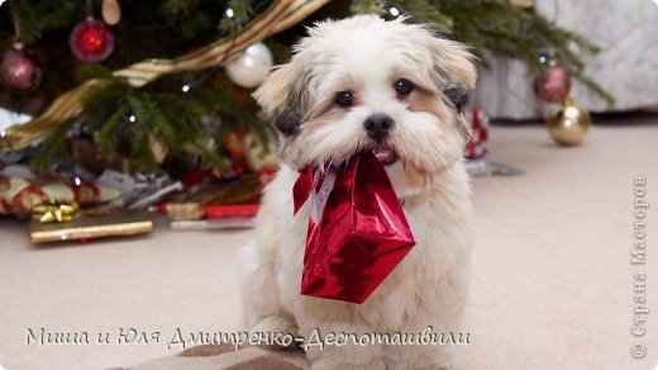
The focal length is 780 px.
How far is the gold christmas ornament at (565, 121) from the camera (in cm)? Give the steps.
Opposite edges: (569, 96), (569, 146)
Physical size ≈ 23.0 cm
Size in pixels = 146 − 96 = 50 px
Distance = focal length × physical size / size in pixels = 780 × 23.0 / 50 = 358.8 cm
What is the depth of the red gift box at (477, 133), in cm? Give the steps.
Opposite edges: (476, 106), (477, 159)
Physical size ≈ 21.6 cm
Size in pixels = √((477 − 476)² + (159 − 106)²) = 53 px
Distance = focal length × physical size / size in pixels = 780 × 21.6 / 53 = 317.9 cm
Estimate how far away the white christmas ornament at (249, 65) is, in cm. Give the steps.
Opposite edges: (230, 80), (269, 48)
Physical size ≈ 15.3 cm
Size in pixels = √((269 − 230)² + (80 − 48)²) = 50 px
Distance = focal length × physical size / size in pixels = 780 × 15.3 / 50 = 238.7 cm
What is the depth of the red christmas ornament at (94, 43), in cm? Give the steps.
Opposite edges: (91, 17), (91, 63)
Physical size ≈ 14.7 cm
Size in pixels = 63 − 17 = 46 px
Distance = focal length × physical size / size in pixels = 780 × 14.7 / 46 = 249.3 cm
